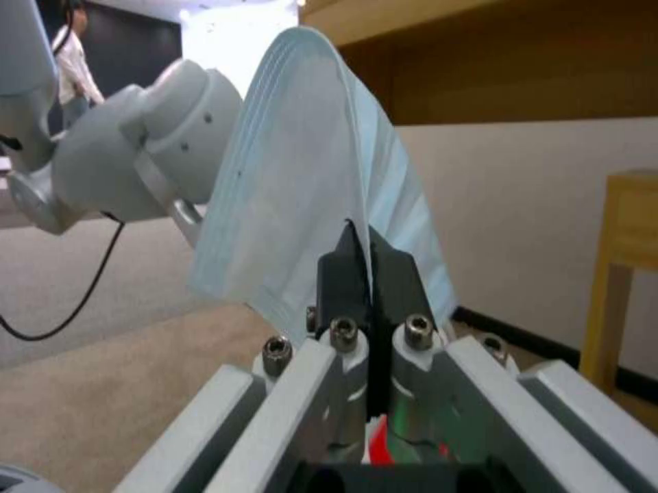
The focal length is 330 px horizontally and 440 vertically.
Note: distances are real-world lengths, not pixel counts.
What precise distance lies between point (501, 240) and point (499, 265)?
6.7cm

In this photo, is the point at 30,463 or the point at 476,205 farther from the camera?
the point at 476,205

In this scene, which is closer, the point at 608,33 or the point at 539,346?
the point at 608,33

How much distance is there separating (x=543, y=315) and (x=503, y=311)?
4.83 inches

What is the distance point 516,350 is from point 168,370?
114.6 cm

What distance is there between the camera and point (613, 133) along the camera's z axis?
2.986 feet

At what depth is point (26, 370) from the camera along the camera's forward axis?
0.981 meters

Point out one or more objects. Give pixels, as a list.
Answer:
- mask [308,171]

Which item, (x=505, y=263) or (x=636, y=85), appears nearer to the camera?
(x=636, y=85)

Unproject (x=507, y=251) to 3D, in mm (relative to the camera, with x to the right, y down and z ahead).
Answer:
(613, 12, 1139)

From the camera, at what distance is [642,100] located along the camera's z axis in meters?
0.653

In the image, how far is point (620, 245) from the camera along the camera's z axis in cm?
43.8

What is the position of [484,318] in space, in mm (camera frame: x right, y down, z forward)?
(573, 197, 1227)

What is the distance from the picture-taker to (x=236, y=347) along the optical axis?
3.653 feet

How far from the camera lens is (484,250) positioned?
119.5 centimetres

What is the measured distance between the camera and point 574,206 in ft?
3.251

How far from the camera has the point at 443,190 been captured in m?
1.284

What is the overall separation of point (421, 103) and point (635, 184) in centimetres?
65.8
